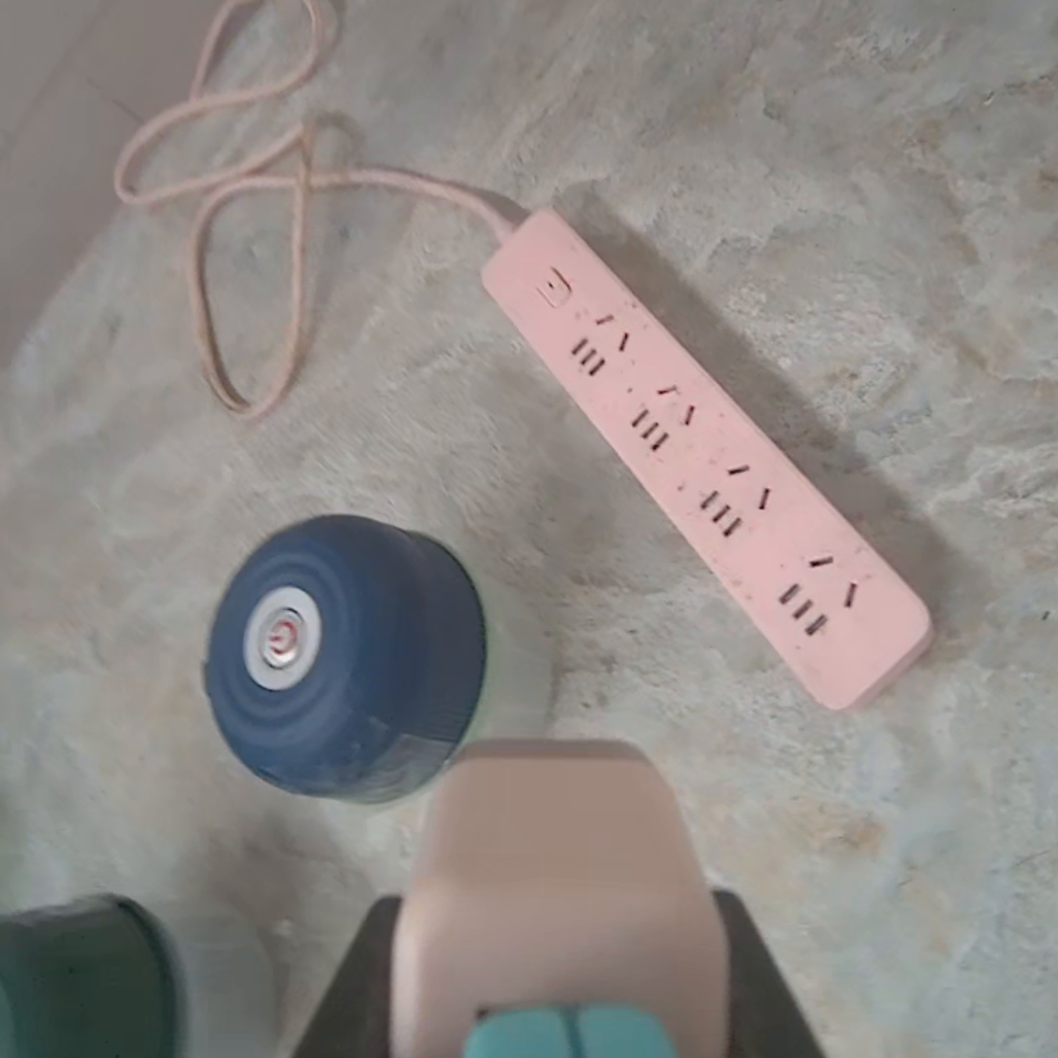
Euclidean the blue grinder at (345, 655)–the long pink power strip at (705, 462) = 0.143 m
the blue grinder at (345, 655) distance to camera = 0.285 m
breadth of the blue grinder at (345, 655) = 0.094 m
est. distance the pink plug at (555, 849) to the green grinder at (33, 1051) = 0.316 m
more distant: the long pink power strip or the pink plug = The long pink power strip
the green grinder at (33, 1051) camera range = 0.301 m
